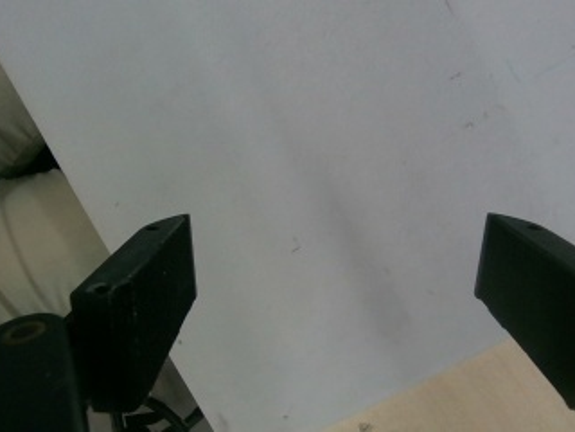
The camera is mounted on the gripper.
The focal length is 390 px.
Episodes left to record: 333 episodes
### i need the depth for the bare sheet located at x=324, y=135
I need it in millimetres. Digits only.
216

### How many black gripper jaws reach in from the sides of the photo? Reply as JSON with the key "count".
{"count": 2}

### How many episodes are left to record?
333 episodes

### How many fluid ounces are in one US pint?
16 fluid ounces

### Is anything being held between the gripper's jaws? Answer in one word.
No

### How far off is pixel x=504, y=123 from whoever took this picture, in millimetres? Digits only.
206

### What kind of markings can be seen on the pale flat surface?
small dark scuffs and faint smudges

